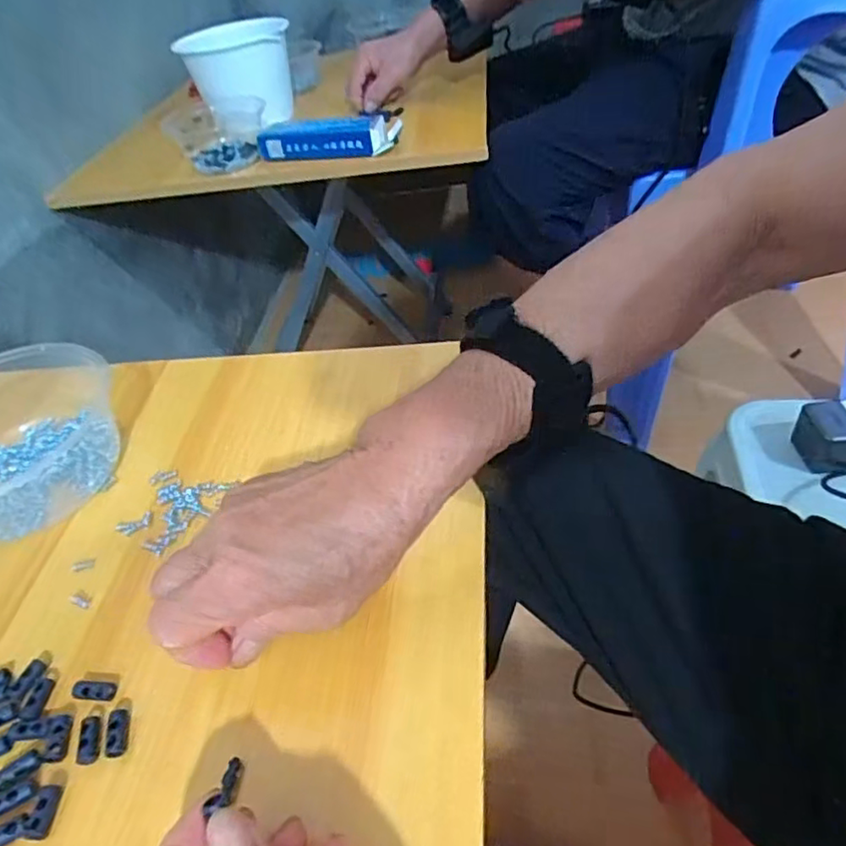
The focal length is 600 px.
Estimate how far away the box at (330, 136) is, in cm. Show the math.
Opposite edges: (257, 145), (402, 130)
Actual span ≈ 17.3 cm
Span in pixels = √((402 − 257)² + (145 − 130)²) = 146 px
Distance = focal length × actual span ÷ span in pixels = 600 × 17.3 ÷ 146 = 71.1 cm
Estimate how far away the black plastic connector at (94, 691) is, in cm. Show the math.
Opposite edges: (71, 689), (117, 691)
Actual span ≈ 2.1 cm
Span in pixels = √((117 − 71)² + (691 − 689)²) = 46 px
Distance = focal length × actual span ÷ span in pixels = 600 × 2.1 ÷ 46 = 27.4 cm
